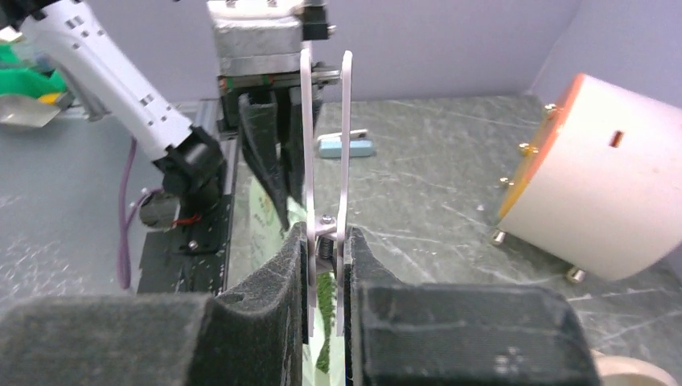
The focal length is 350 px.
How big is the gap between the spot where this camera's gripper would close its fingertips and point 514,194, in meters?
0.383

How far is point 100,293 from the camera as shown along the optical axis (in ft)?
1.610

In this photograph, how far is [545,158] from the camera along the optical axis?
0.408 m

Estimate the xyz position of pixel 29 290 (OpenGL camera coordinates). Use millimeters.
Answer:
(-451, -141, -489)

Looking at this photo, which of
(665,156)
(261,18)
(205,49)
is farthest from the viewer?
(205,49)

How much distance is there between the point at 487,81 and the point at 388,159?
35.9 cm

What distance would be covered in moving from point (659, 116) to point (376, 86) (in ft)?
1.710

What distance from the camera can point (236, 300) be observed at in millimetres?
70

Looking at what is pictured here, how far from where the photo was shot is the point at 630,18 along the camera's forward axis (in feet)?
1.982

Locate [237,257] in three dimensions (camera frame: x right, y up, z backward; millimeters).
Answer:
(-170, -103, -540)

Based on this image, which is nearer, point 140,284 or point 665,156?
point 665,156

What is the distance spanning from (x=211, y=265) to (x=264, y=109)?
38.1cm

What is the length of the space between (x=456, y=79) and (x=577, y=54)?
24.6 centimetres

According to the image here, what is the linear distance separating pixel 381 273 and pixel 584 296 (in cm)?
57.3

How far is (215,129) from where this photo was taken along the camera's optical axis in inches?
28.35

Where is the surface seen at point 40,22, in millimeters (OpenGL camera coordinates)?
(-325, 179, -367)

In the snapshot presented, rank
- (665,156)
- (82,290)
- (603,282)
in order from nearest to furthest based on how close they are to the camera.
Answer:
1. (665,156)
2. (82,290)
3. (603,282)

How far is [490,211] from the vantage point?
2.027ft

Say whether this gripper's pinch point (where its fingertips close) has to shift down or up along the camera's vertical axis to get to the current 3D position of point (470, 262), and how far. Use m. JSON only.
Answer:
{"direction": "down", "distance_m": 0.094}

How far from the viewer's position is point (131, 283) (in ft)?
1.645

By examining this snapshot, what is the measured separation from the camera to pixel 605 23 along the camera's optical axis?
0.653 metres

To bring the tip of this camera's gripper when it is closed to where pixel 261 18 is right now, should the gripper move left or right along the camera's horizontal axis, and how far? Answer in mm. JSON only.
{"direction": "left", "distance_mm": 34}

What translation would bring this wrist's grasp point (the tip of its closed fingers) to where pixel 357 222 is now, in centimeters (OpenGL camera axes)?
(2.3, -3.4, -44.3)

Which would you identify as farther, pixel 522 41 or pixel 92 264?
pixel 522 41

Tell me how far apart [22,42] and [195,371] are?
3.510 feet

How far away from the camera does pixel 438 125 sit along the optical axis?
0.761 m

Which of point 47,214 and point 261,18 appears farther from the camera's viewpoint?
point 47,214
